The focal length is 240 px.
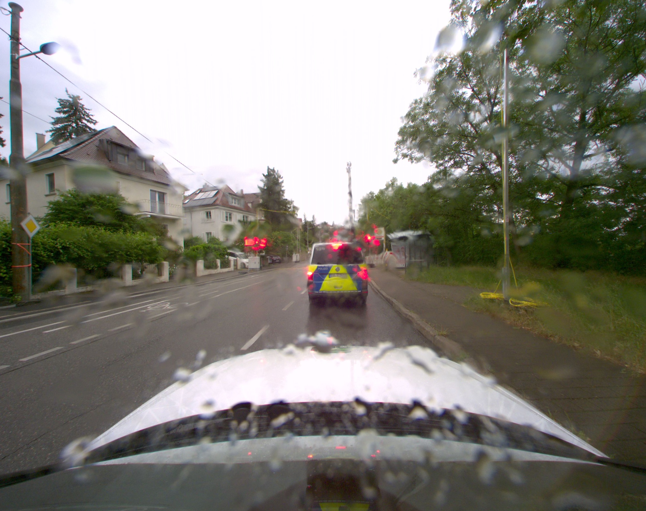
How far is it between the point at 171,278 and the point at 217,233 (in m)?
20.5

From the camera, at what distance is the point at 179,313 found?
6478 mm

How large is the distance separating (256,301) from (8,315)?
20.3ft

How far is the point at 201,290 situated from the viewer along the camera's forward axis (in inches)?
425

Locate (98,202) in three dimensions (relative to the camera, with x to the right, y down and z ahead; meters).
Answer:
(-13.42, -2.96, 14.16)

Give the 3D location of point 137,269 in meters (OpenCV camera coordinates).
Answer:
(-10.23, 0.81, 13.02)

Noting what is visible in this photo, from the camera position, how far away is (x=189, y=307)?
7300mm

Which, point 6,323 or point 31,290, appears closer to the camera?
point 6,323

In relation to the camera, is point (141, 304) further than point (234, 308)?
Yes

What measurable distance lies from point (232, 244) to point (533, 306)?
29377 millimetres

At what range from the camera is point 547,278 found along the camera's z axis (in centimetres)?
978

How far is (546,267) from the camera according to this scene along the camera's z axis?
431 inches

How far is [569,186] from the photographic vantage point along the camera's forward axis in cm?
1173

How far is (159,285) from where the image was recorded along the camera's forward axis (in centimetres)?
1288

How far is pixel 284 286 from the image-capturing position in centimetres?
1208

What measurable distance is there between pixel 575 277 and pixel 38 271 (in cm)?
2021

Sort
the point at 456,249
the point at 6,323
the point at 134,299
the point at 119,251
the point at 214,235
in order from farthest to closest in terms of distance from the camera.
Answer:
the point at 214,235, the point at 456,249, the point at 119,251, the point at 134,299, the point at 6,323

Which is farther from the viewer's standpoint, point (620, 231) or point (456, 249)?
point (456, 249)

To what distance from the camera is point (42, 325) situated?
214 inches

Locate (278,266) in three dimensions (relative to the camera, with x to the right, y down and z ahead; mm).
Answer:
(-6738, 1602, 33002)

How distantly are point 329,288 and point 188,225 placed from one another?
1424 inches

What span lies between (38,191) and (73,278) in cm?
1495

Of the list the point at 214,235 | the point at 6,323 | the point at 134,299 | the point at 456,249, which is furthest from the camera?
the point at 214,235
